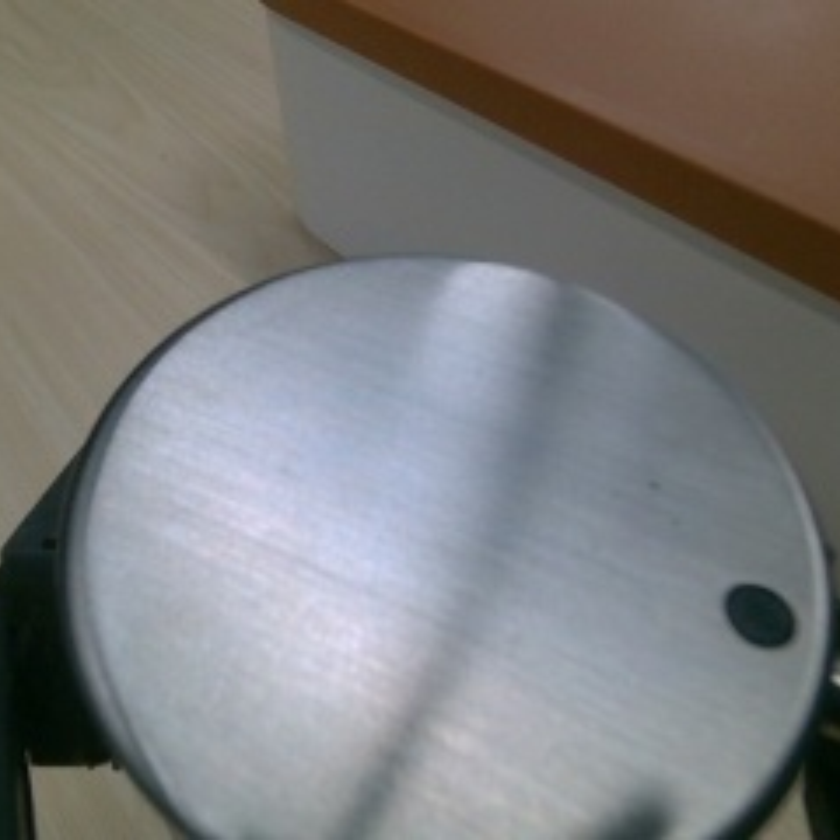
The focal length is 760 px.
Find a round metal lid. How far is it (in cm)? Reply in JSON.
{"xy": [442, 575], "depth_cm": 6.5}
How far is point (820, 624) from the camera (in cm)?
6.3
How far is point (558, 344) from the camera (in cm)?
7.9
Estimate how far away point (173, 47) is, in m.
0.396
